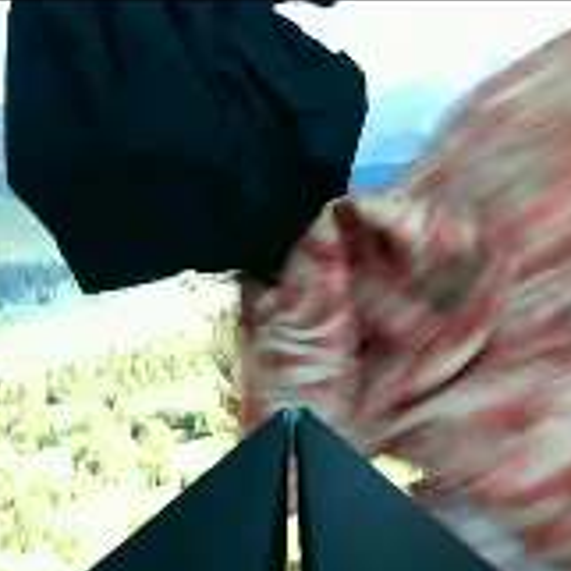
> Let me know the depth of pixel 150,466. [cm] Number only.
53.1
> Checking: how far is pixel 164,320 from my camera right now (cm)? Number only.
58.1
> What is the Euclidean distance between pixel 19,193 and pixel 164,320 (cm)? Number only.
13.0
